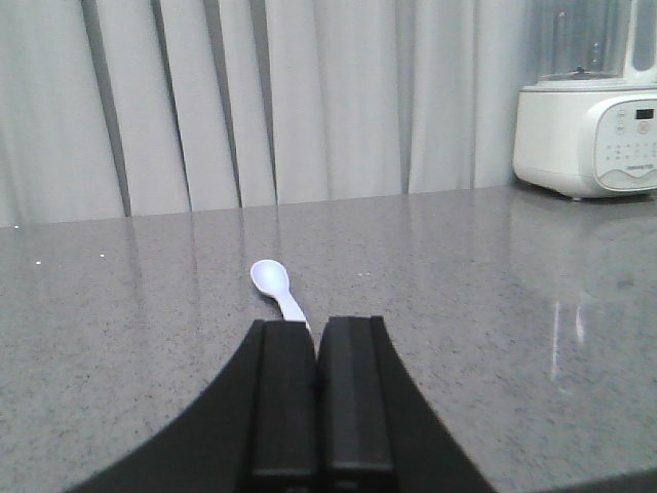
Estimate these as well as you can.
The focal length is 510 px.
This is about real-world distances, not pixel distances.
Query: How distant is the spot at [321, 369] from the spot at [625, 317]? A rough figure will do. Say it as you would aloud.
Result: Forty-three centimetres.
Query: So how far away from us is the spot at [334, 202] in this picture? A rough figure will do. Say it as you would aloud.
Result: Eighty-six centimetres.
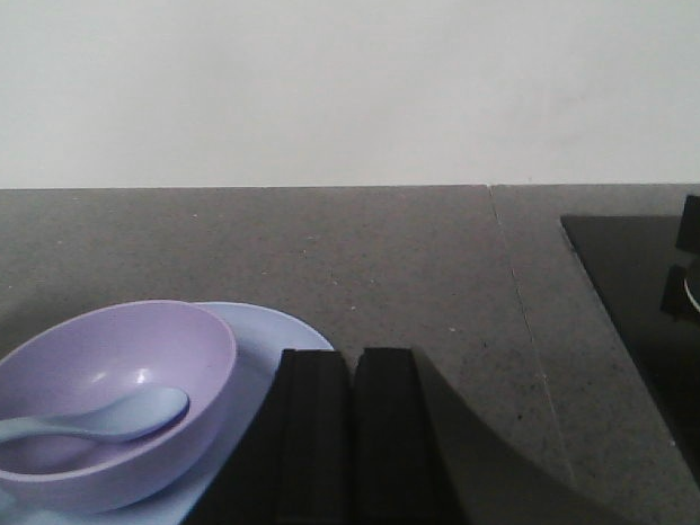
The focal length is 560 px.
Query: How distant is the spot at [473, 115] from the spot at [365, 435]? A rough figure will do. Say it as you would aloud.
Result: Fifty-eight centimetres.
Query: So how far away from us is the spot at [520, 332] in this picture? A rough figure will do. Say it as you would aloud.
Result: Forty centimetres.
